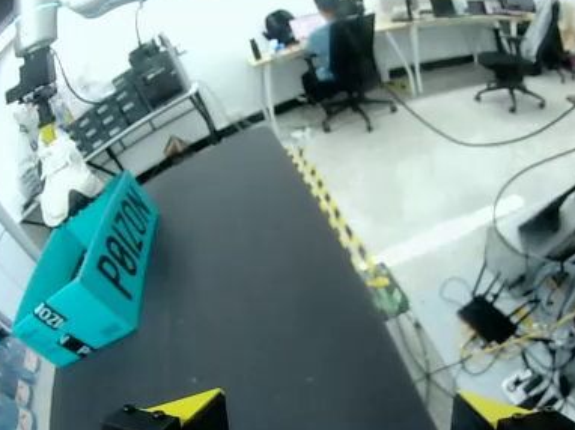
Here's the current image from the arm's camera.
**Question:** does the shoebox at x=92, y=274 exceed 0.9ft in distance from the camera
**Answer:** Yes.

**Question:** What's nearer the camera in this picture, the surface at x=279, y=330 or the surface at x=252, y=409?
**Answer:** The surface at x=252, y=409.

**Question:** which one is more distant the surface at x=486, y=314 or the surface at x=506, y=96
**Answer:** The surface at x=506, y=96.

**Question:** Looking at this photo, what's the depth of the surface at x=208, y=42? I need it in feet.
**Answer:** ~9.1ft.

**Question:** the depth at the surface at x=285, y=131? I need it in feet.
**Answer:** ~9.7ft.

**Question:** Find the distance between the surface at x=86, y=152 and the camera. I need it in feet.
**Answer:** ~8.7ft.

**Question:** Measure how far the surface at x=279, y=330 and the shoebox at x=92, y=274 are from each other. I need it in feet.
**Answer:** ~1.1ft.

